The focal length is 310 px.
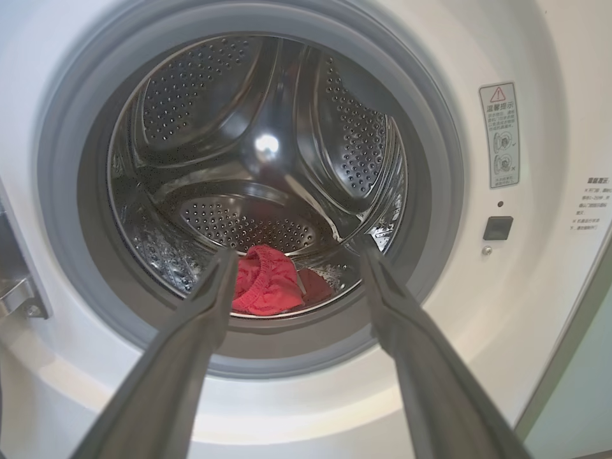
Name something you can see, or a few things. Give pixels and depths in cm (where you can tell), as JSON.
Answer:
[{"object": "grey seal", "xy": [61, 190], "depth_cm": 21.9}, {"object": "clothes", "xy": [266, 286], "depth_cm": 40.9}, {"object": "perforated steel drum", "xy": [259, 153]}]

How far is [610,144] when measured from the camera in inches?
8.52

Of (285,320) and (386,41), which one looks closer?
(386,41)

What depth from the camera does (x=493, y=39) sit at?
0.193 meters

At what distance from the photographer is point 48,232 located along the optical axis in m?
0.230

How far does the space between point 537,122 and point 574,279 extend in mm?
154

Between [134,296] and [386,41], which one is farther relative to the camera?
[134,296]

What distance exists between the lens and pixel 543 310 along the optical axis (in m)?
0.287

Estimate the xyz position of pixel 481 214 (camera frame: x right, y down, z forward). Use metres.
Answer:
(0.144, -0.012, 0.254)

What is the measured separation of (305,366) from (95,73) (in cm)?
30.0

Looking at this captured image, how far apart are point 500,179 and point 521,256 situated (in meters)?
0.077

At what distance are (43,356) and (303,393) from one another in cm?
25.1

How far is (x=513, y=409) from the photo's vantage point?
356mm

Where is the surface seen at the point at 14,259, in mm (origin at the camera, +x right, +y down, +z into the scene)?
(-222, 23, 234)

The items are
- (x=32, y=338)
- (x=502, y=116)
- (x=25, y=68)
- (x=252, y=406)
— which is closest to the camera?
(x=25, y=68)

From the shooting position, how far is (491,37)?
192 mm

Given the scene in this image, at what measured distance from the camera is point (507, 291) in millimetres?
282

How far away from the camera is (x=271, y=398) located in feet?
1.124
